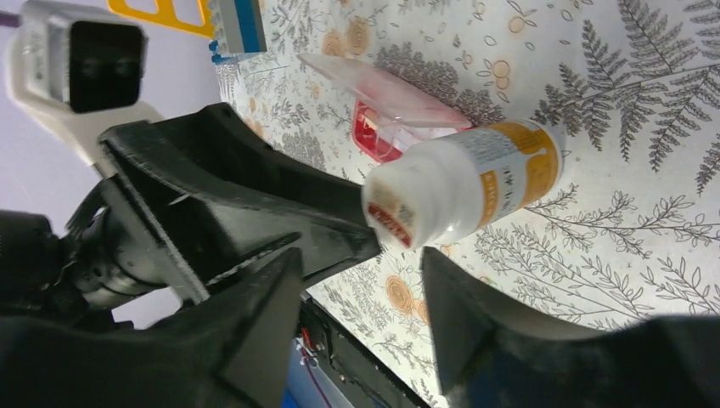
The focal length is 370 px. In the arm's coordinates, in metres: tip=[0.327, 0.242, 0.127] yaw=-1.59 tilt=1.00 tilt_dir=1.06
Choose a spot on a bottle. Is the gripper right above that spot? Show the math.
Bottle: at (471, 174)
Going straight down, the gripper lands at: (535, 181)
Error right in the image ~ 0.010 m, ignoring height (the point only appears left of the landing spot because of the viewpoint)
Error up in the image ~ 0.024 m
Image right, in the arm's axes = (cos(yaw), sin(yaw)) = (cos(-1.59), sin(-1.59)) = (-0.019, -1.000)
Image up, in the arm's axes = (-sin(yaw), cos(yaw)) = (1.000, -0.019)
Move = error right * image right + error up * image up = 0.010 * (-0.019, -1.000) + 0.024 * (1.000, -0.019) = (0.024, -0.010) m
Goal = tip + move = (0.327, 0.242) + (0.024, -0.010) = (0.351, 0.232) m
Length of the move = sqrt(0.024**2 + (-0.010)**2) = 0.026 m
Lined up (within 0.02 m)? 0.026 >= 0.02, so no
